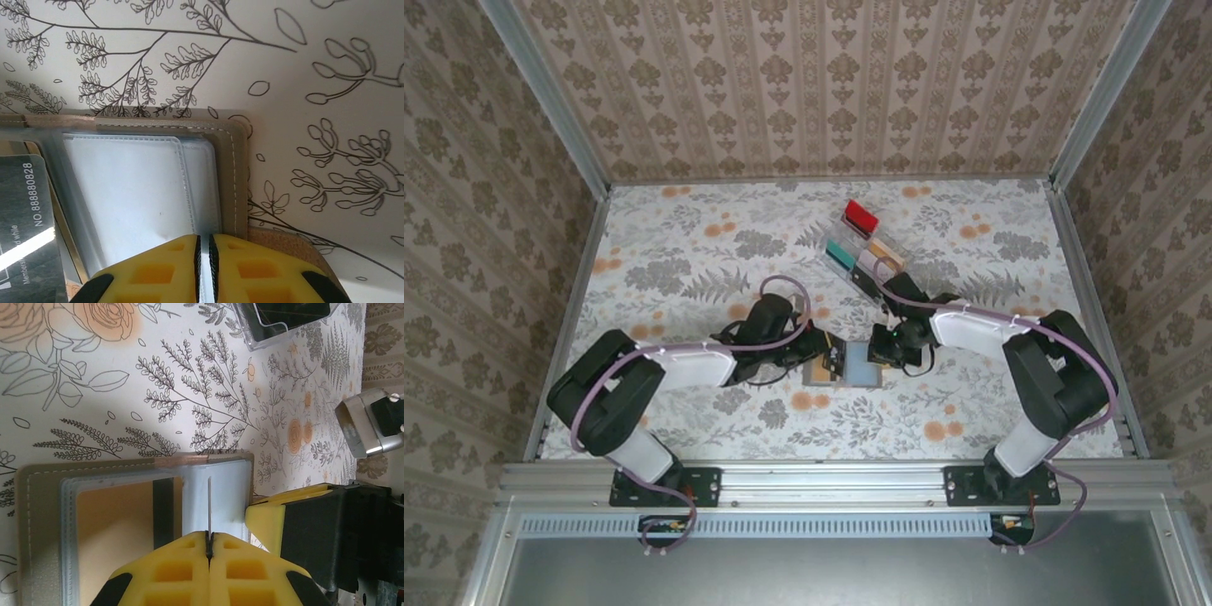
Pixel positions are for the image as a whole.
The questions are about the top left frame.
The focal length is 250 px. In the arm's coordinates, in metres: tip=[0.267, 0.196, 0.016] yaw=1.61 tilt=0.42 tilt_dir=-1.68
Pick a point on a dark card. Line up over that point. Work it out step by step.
Dark card: at (25, 214)
Spot straight below the gripper: (207, 244)
Error right in the picture ~ -0.069 m
Error up in the picture ~ 0.010 m
Picture right, in the arm's axes = (cos(yaw), sin(yaw)) = (cos(1.61), sin(1.61)) = (-0.039, 0.999)
Picture up, in the arm's axes = (-sin(yaw), cos(yaw)) = (-0.999, -0.039)
Move = error right * picture right + error up * picture up = -0.069 * (-0.039, 0.999) + 0.010 * (-0.999, -0.039) = (-0.007, -0.069) m
Goal = tip + move = (0.267, 0.196) + (-0.007, -0.069) = (0.260, 0.127) m
Distance to move = sqrt((-0.007)**2 + (-0.069)**2) = 0.069 m
Lined up to begin with (within 0.02 m)? 0.069 >= 0.02, so no
